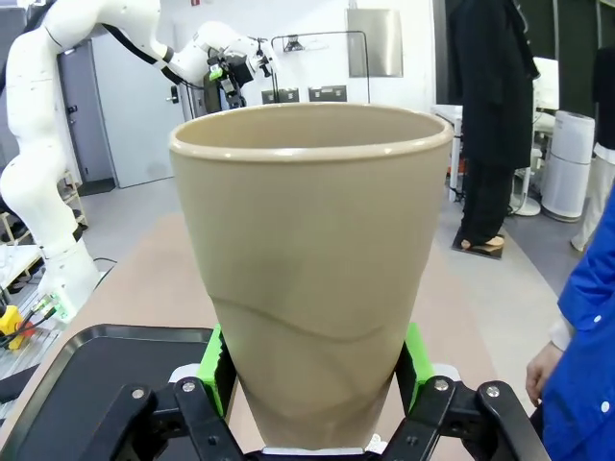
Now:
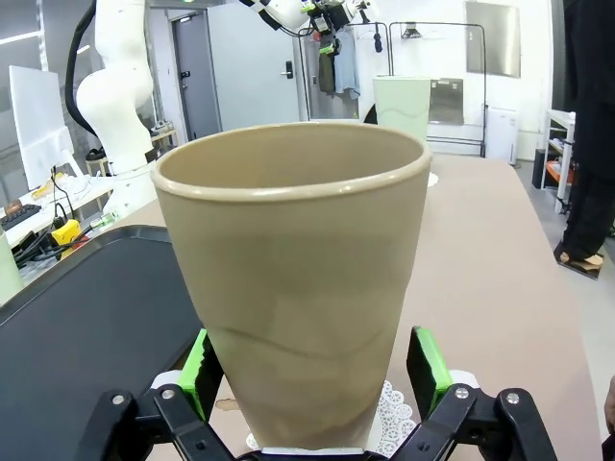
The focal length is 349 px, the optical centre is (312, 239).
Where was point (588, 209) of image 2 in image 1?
[482, 198]
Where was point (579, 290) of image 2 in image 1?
[485, 271]
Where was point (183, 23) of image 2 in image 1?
[67, 55]
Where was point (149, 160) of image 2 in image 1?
[77, 239]
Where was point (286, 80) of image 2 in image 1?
[172, 105]
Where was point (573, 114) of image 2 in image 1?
[459, 108]
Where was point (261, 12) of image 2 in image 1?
[164, 69]
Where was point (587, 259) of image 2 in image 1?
[488, 242]
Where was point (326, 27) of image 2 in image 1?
[232, 86]
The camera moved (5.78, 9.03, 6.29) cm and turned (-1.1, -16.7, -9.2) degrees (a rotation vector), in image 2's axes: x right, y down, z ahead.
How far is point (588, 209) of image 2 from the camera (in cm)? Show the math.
In image 1: (482, 198)
Lens distortion: too large to triangulate
Depth: about 148.3 cm
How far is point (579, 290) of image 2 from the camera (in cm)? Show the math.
In image 1: (485, 271)
Lens distortion: too large to triangulate
Depth: about 146.9 cm
